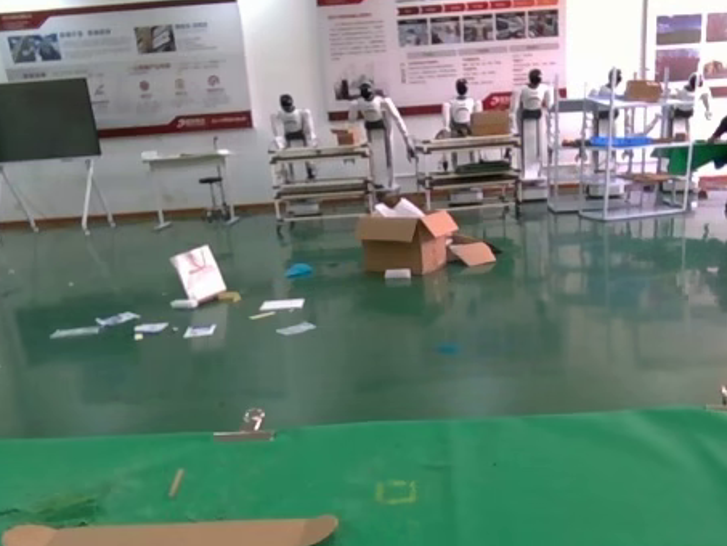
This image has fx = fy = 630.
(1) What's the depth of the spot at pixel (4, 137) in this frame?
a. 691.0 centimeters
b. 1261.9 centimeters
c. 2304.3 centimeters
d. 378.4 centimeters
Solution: a
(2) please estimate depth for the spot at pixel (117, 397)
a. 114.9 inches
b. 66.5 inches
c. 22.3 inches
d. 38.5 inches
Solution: a
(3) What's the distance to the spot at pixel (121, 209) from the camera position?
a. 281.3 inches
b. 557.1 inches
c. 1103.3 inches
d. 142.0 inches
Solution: a
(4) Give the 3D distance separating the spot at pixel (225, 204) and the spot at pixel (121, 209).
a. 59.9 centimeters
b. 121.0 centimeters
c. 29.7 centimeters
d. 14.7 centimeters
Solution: b
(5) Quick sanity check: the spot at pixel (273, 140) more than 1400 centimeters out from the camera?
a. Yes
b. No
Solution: b
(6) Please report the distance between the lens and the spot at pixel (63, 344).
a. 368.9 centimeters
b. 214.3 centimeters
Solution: a
